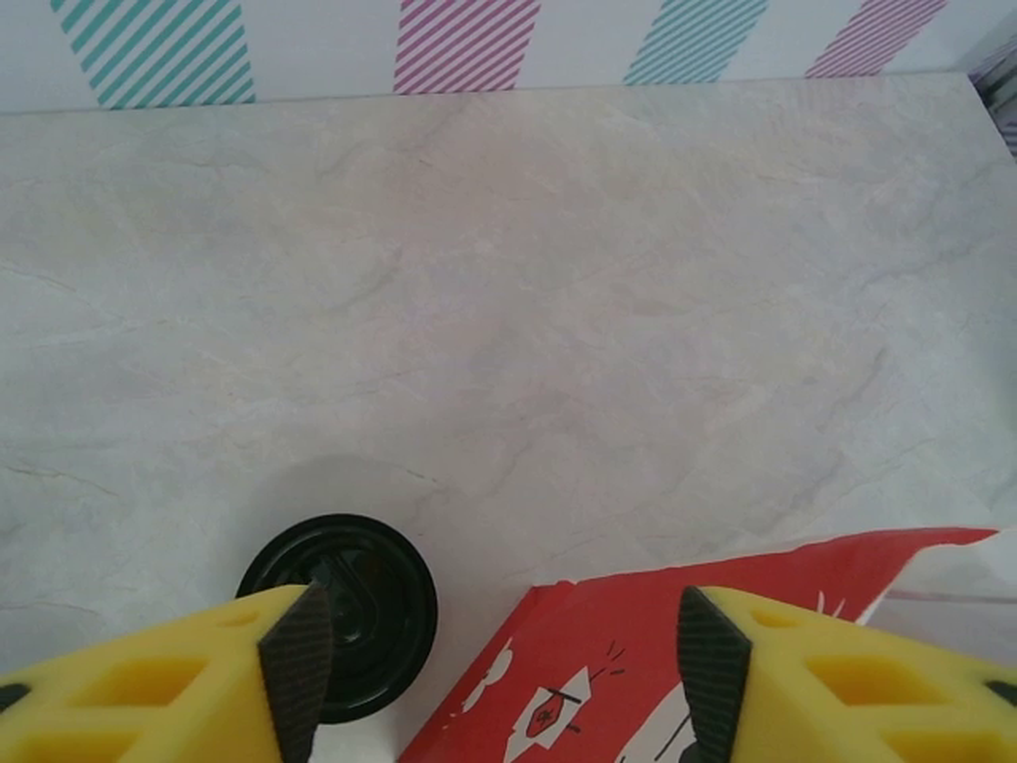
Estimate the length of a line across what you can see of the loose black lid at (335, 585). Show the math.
Physical size ≈ 9.0 cm
Edge pixels: (296, 525), (403, 690)
Apparent size = √((403 - 296)² + (690 - 525)²) = 197 px
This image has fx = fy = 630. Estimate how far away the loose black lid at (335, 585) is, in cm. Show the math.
Depth = focal length · physical size / apparent size = 630 · 9.0 / 197 = 28.8 cm
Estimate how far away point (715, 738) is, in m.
0.078
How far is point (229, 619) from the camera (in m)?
0.078
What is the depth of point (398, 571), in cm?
29.7
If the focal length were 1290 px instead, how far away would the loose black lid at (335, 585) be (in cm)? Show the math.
Depth = focal length · physical size / apparent size = 1290 · 9.0 / 197 = 58.9 cm
